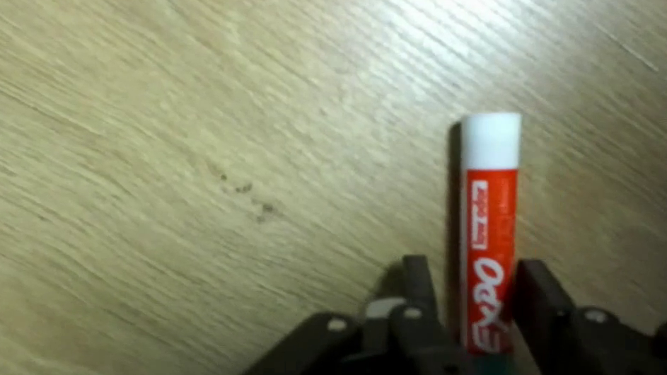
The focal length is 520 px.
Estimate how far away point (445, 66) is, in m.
0.176
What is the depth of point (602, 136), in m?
0.182
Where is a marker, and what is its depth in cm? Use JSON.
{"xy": [489, 236], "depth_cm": 17.0}
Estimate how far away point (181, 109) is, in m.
0.176
